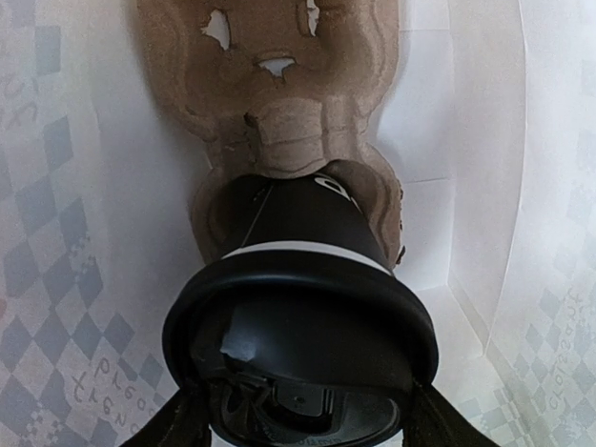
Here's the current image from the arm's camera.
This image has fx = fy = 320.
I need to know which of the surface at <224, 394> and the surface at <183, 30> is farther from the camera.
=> The surface at <183, 30>
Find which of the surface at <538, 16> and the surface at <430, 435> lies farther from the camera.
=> The surface at <538, 16>
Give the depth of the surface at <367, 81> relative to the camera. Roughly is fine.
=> ~134mm
